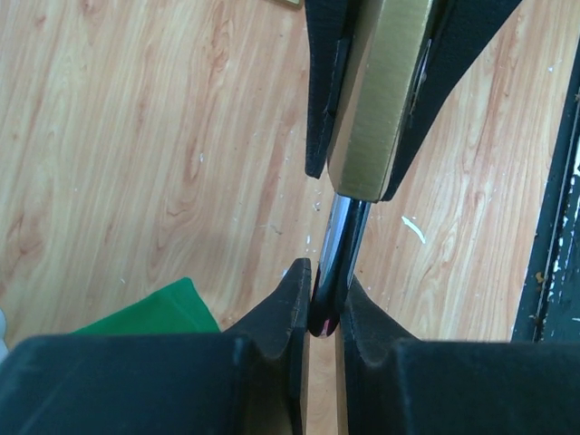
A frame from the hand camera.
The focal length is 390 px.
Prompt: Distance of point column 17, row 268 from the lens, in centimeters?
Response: 49.6 cm.

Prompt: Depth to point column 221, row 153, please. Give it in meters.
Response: 0.438 m.

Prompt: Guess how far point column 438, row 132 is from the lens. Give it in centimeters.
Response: 37.7 cm.

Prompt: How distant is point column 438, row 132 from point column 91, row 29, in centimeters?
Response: 43.2 cm.

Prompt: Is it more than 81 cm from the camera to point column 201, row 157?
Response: No.

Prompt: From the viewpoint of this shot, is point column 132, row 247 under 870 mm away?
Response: Yes.

